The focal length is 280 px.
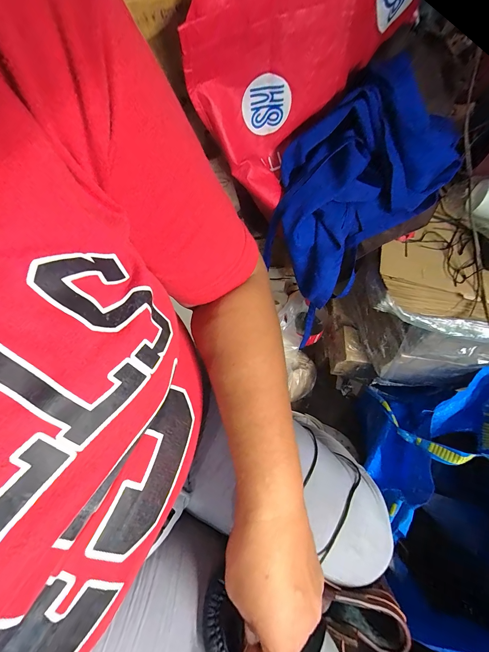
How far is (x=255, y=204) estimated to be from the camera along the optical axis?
0.427m

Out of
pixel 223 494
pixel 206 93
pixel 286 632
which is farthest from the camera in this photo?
pixel 206 93

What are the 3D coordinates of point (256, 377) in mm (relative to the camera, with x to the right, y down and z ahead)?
(10, 42, 227)

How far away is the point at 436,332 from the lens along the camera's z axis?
0.420 m

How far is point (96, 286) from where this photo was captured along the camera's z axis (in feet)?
0.474

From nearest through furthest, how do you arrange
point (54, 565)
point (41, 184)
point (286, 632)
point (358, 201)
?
point (41, 184) < point (54, 565) < point (286, 632) < point (358, 201)

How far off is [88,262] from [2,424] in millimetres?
77

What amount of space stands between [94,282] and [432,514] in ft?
2.044

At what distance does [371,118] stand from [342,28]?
107mm

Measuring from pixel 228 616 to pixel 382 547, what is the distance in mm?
159

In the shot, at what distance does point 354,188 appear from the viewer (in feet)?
1.290

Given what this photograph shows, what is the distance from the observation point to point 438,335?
43.9cm

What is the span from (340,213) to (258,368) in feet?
0.999

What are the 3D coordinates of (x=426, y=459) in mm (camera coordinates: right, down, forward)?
(288, 212, 442)

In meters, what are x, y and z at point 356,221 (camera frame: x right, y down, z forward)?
(0.170, -0.159, 0.425)

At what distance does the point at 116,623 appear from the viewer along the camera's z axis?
0.733 feet

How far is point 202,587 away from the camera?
0.842 feet

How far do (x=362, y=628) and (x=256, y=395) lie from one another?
0.287 metres

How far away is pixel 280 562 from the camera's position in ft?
0.633

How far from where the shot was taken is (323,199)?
1.256 ft

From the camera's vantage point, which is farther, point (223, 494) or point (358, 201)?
point (358, 201)

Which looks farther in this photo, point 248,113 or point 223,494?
point 248,113

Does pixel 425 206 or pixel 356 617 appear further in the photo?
pixel 425 206
